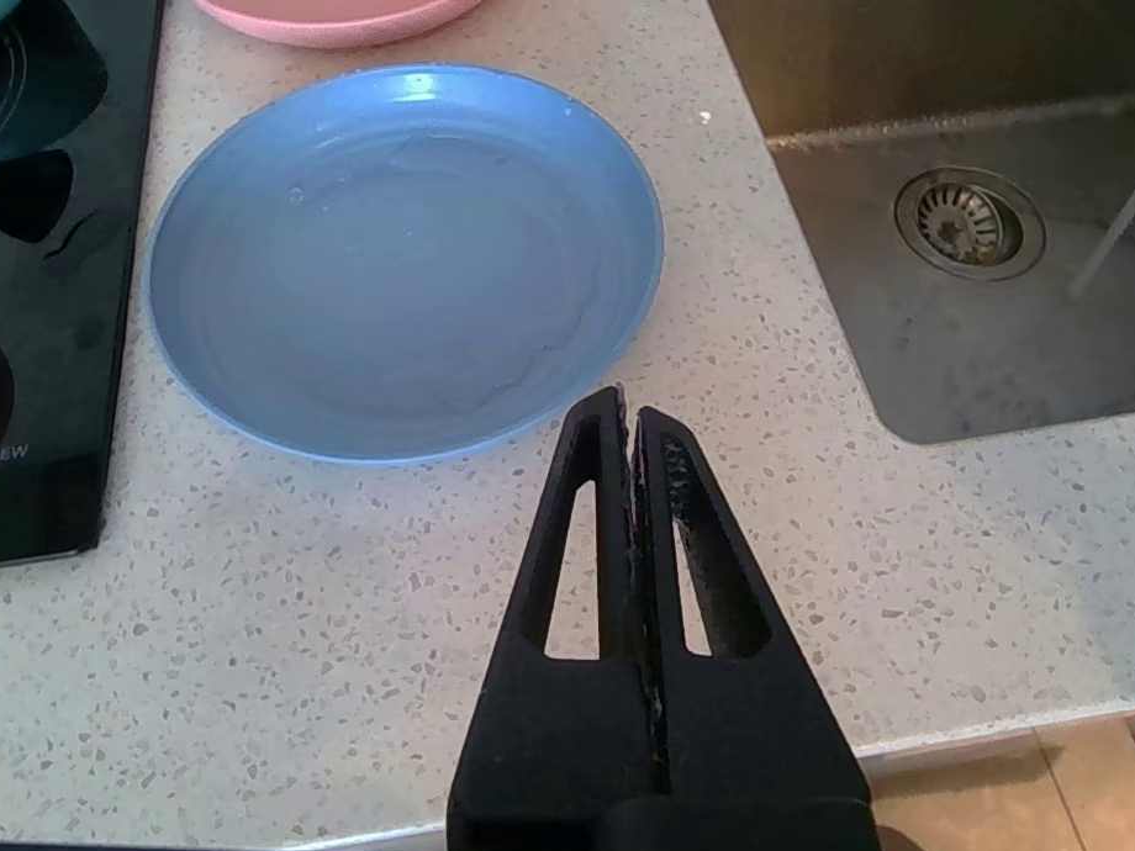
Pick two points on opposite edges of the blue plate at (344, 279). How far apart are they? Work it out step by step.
Real span ~ 21.2 cm
Opposite edges: (153, 330), (656, 198)
Span in the image = sqrt((656 - 153)**2 + (330 - 198)**2) = 520 px
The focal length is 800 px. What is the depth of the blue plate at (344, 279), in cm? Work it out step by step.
Distance from the camera = focal length * real span / span in the image = 800 * 21.2 / 520 = 32.6 cm
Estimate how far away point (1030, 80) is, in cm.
68.5
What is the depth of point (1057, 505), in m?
0.29
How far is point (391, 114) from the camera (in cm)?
39.1
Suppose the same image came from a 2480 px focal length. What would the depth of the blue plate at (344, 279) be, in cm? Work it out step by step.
Distance from the camera = focal length * real span / span in the image = 2480 * 21.2 / 520 = 101.1 cm
